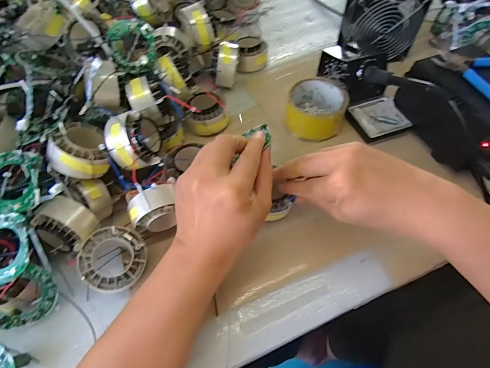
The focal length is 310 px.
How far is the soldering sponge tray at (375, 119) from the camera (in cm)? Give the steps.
Edge pixels: (345, 114), (412, 125)
Actual span ≈ 9.9 cm
Apparent span = √((412 − 345)² + (125 − 114)²) = 68 px
Distance = focal length × actual span / apparent span = 310 × 9.9 / 68 = 45.1 cm
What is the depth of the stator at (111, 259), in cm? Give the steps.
Edge pixels: (76, 258), (147, 258)
Actual span ≈ 7.6 cm
Apparent span = 147 − 76 = 71 px
Distance = focal length × actual span / apparent span = 310 × 7.6 / 71 = 33.2 cm
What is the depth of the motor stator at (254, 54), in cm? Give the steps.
Edge pixels: (252, 36), (252, 72)
Actual span ≈ 6.5 cm
Apparent span = 72 − 36 = 36 px
Distance = focal length × actual span / apparent span = 310 × 6.5 / 36 = 56.0 cm
